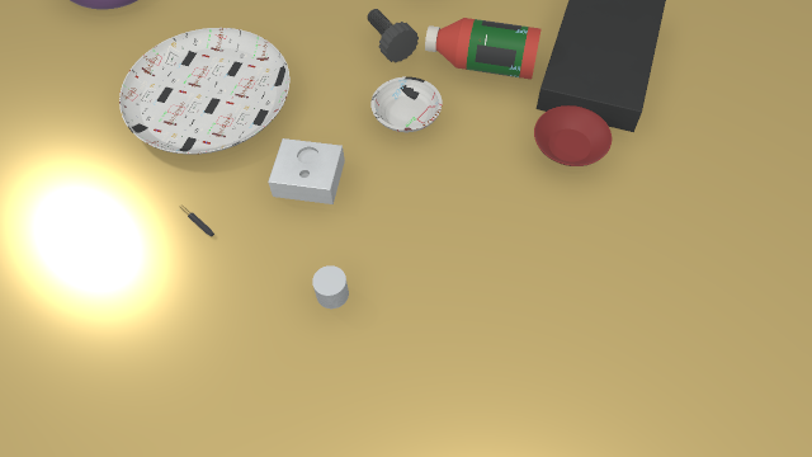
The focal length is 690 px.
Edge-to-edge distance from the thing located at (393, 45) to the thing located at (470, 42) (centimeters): 1.2 centimetres
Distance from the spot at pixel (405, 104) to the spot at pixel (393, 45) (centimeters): 7.7 centimetres
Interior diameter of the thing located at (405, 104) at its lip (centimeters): 7.5 centimetres
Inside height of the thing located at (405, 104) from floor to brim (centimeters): 1.6 centimetres
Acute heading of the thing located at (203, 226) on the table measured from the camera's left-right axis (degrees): 43 deg
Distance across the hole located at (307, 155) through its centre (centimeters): 2.4 centimetres
